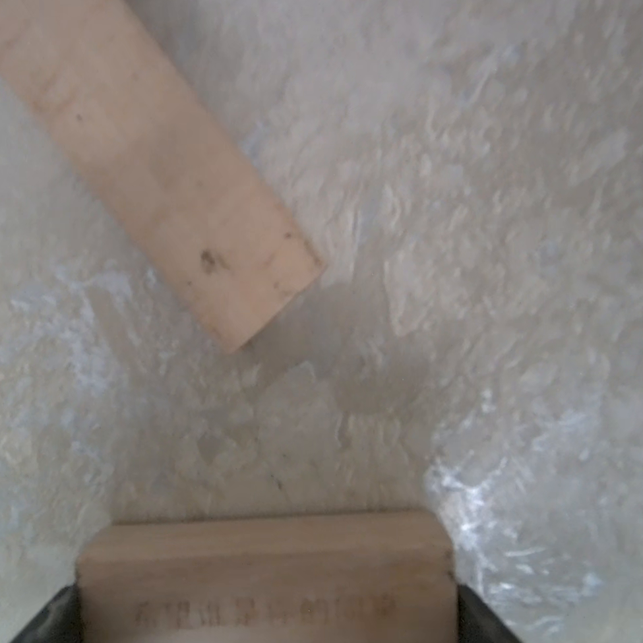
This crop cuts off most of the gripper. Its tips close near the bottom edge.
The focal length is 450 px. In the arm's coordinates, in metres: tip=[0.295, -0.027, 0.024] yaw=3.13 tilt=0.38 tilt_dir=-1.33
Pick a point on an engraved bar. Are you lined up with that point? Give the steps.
Engraved bar: at (255, 557)
Where the gripper would land: (259, 619)
Offset right in the picture ~ 0.000 m
Offset up in the picture ~ 0.016 m
Picture right, in the arm's axes = (cos(yaw), sin(yaw)) = (cos(3.13), sin(3.13)) = (-1.000, 0.012)
Picture up, in the arm's axes = (-sin(yaw), cos(yaw)) = (-0.012, -1.000)
Move = offset right * picture right + offset up * picture up = 0.000 * (-1.000, 0.012) + 0.016 * (-0.012, -1.000) = (0.000, -0.016) m
Target = tip + move = (0.295, -0.027) + (0.000, -0.016) = (0.295, -0.043) m
Distance to move = sqrt(0.000**2 + (-0.016)**2) = 0.016 m
Lined up (within 0.02 m)? 0.016 < 0.02, so yes
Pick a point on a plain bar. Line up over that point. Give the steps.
Plain bar: at (138, 160)
Where the gripper would land: (259, 619)
Offset right in the picture ~ -0.021 m
Offset up in the picture ~ 0.086 m
Picture right, in the arm's axes = (cos(yaw), sin(yaw)) = (cos(3.13), sin(3.13)) = (-1.000, 0.012)
Picture up, in the arm's axes = (-sin(yaw), cos(yaw)) = (-0.012, -1.000)
Move = offset right * picture right + offset up * picture up = -0.021 * (-1.000, 0.012) + 0.086 * (-0.012, -1.000) = (0.020, -0.086) m
Target = tip + move = (0.295, -0.027) + (0.020, -0.086) = (0.315, -0.113) m
Distance to move = sqrt(0.020**2 + (-0.086)**2) = 0.088 m
Lined up before moving (within 0.02 m)? 0.088 >= 0.02, so no
